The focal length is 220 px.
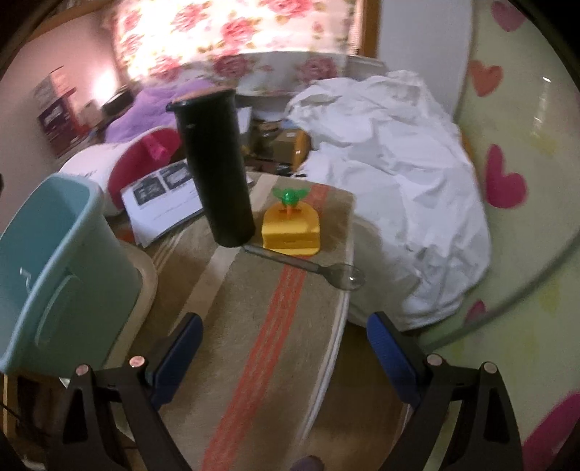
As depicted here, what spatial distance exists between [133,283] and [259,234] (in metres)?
0.19

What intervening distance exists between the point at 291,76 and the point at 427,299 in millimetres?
982

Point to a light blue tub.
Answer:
(54, 254)

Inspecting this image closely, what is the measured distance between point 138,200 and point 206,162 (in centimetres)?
21.2

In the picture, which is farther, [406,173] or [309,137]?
[309,137]

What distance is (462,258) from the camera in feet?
1.37

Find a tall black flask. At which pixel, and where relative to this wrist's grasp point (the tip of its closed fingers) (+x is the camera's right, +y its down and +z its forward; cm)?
(218,167), offset (-7.3, -12.6, 8.7)

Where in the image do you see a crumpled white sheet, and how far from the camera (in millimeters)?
(392,174), 524 millimeters

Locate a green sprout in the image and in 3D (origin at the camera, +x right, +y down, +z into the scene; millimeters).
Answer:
[291,197], at (6, -60, 246)

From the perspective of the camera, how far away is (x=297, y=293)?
266 mm

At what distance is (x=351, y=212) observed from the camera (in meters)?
0.35

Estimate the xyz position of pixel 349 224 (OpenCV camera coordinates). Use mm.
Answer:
(98, -42, 334)

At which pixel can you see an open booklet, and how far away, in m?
(160, 203), 0.335 m

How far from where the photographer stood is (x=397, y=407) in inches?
26.31

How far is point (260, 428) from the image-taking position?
0.565 feet

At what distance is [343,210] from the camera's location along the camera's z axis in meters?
0.35

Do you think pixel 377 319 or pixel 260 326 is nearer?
pixel 377 319

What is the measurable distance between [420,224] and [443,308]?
0.946 ft

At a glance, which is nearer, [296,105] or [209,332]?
[209,332]

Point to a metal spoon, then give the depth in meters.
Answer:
(319, 268), 0.284 meters

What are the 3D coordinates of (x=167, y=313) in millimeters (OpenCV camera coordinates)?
(-152, 80, 250)

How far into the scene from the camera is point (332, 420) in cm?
67.7

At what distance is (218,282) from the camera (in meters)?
0.28
